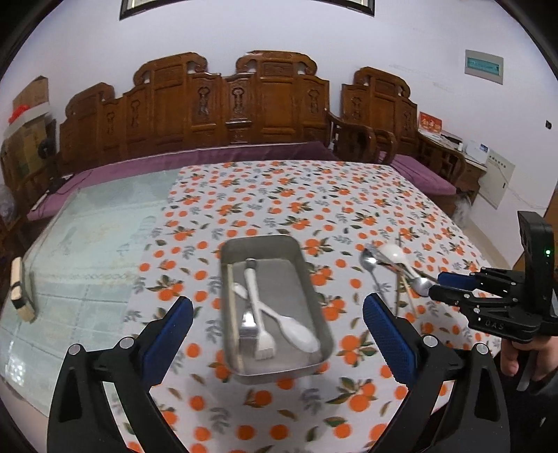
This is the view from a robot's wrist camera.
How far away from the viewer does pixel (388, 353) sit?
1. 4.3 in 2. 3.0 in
2
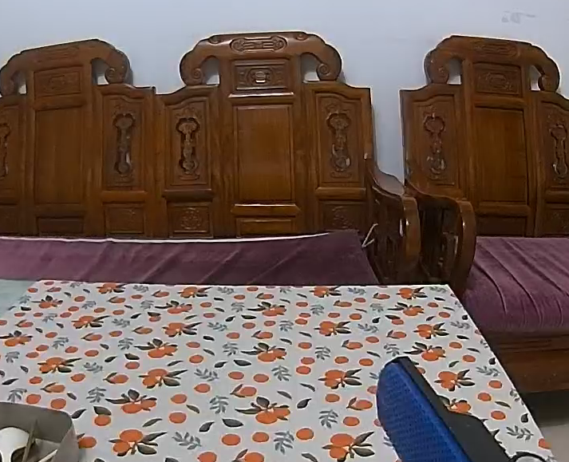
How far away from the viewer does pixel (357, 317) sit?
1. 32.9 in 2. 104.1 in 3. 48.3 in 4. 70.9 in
1
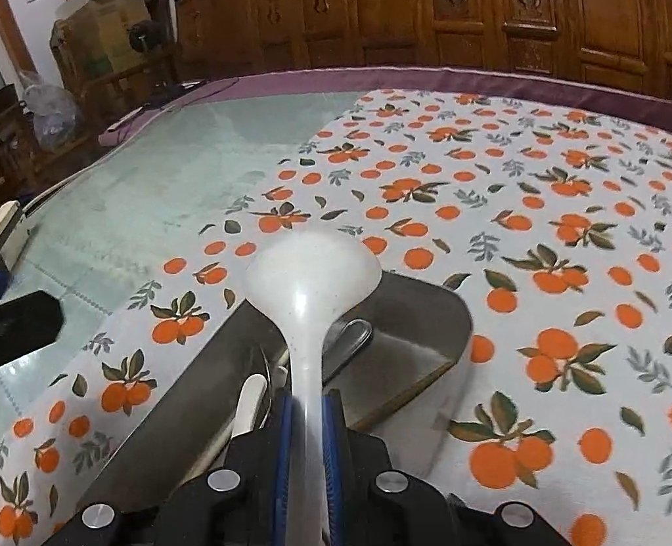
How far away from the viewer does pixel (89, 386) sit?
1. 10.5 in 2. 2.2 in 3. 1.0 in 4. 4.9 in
1
